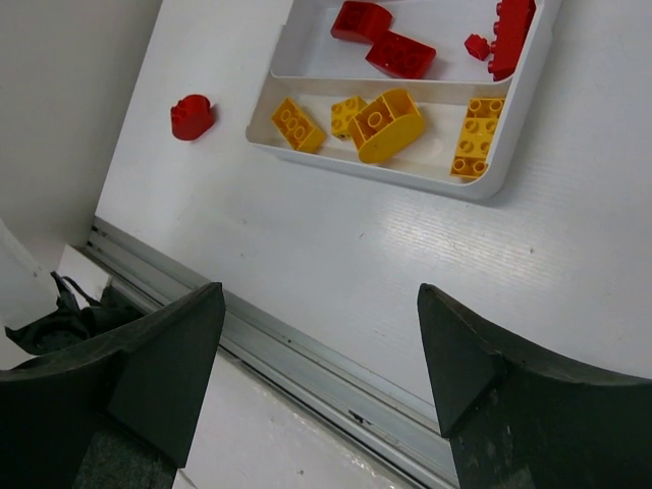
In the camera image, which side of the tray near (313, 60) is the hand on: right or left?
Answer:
right
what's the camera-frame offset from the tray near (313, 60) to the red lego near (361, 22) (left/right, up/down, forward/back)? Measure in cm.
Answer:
right 5.0 cm, up 1.0 cm and back 6.0 cm
